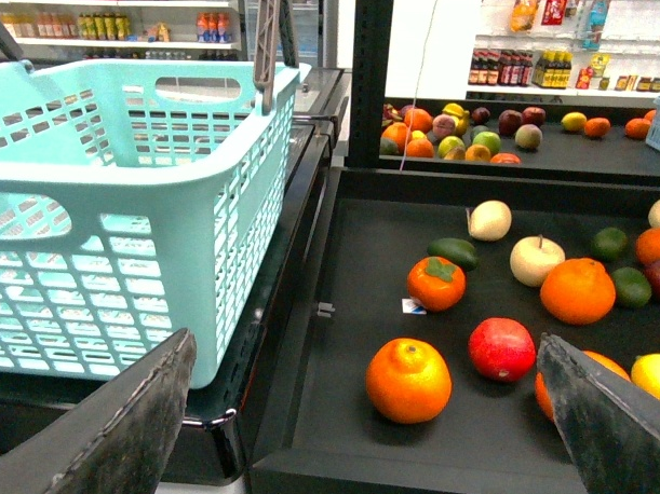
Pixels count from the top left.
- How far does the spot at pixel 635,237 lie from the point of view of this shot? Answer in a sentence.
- The distance between the lens and the spot at pixel 635,237 is 33.7 in.
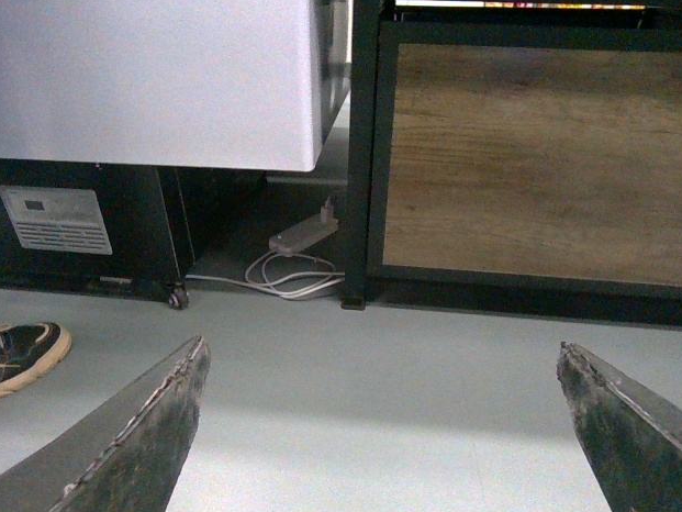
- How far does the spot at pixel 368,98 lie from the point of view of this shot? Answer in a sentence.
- The distance between the lens and the spot at pixel 368,98 is 29.0 in.
